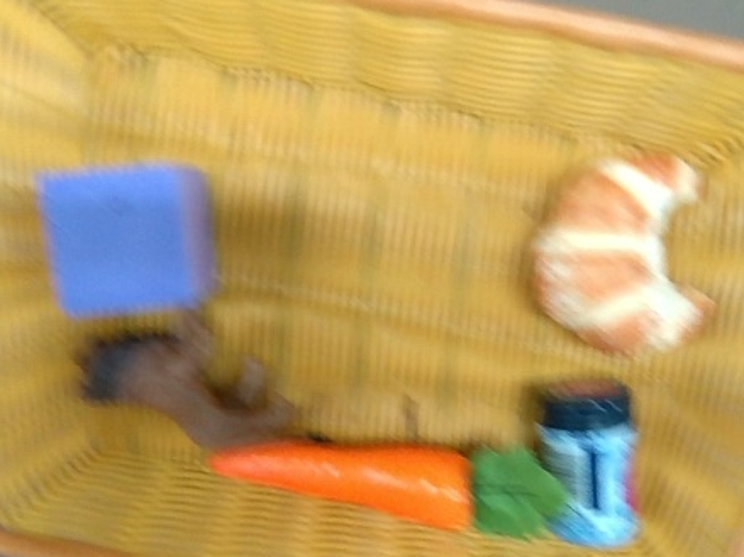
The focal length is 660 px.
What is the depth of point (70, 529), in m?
0.329
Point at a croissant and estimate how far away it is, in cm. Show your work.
Location: (602, 283)
Edges: (609, 160), (630, 356)
Apparent size = √((630 − 609)² + (356 − 160)²) = 197 px
Physical size ≈ 9.5 cm
Distance from the camera = focal length × physical size ÷ apparent size = 660 × 9.5 ÷ 197 = 31.8 cm
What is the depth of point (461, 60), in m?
0.293
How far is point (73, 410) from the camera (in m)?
0.358
